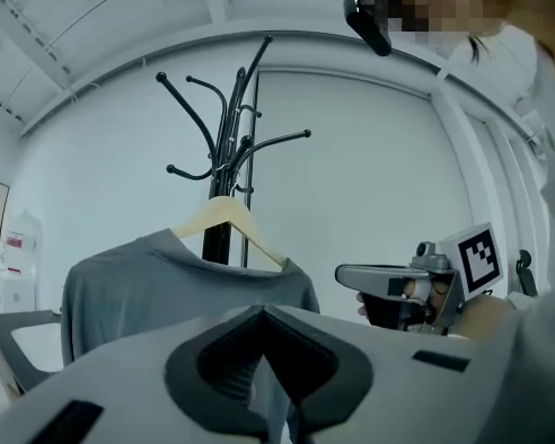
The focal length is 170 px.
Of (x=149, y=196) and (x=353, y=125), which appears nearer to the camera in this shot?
(x=149, y=196)

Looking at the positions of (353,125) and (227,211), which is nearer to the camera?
(227,211)

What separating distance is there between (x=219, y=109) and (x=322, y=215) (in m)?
0.792

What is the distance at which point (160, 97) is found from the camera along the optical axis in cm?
84.7

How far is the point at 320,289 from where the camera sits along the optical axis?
789 mm

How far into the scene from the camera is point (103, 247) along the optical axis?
621 mm

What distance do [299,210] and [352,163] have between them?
0.439 m

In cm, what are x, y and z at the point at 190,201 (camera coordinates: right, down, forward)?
(-36.4, -8.9, 65.4)

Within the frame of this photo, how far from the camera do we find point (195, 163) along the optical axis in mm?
704

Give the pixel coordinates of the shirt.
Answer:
[183,286]

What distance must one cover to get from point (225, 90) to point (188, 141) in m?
0.412

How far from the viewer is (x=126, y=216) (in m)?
0.655

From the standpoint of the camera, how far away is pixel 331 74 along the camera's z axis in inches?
44.11

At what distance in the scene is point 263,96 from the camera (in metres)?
1.055

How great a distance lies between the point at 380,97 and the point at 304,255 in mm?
1379

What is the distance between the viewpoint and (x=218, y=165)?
0.354m

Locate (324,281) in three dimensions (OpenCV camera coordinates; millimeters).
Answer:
(232, 289, 800)
